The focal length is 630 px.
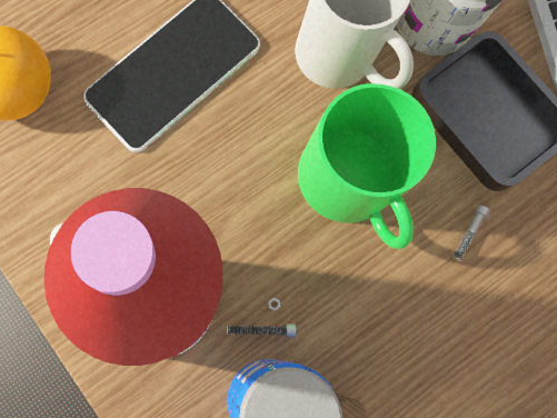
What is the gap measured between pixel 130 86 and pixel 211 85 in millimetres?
73

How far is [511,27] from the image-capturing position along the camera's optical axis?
2.044 feet

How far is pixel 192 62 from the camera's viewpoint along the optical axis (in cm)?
56.9

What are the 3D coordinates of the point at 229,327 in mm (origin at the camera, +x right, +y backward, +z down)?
(-41, -523, 99)

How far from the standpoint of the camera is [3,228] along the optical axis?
52.5cm

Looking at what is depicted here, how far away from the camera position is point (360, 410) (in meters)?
0.48

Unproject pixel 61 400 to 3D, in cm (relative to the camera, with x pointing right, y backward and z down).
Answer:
(-47.9, -134.1, 42.5)

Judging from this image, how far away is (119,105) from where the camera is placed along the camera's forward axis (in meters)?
0.55

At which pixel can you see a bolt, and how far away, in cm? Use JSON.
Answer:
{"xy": [265, 330], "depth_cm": 52.5}

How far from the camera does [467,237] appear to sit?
56.4cm

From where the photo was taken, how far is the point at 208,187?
0.56 m

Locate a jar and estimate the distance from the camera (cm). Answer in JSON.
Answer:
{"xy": [285, 415], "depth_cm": 38.6}

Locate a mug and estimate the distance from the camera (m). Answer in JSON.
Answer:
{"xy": [345, 43], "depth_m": 0.507}

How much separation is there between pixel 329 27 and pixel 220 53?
12.1 centimetres

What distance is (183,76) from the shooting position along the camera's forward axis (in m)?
0.56
